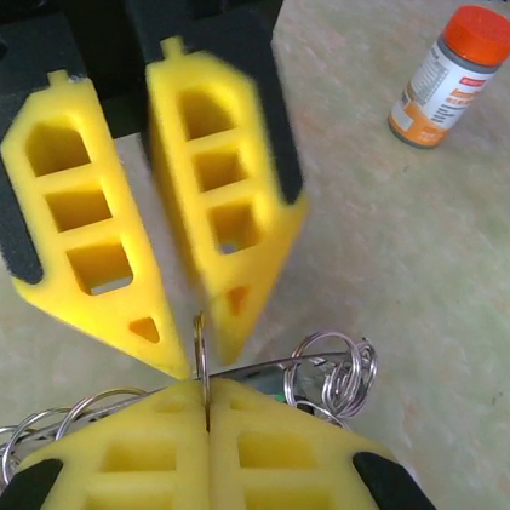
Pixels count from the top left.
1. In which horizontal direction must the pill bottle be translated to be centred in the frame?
left
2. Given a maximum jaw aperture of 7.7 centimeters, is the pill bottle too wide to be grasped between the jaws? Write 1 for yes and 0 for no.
0
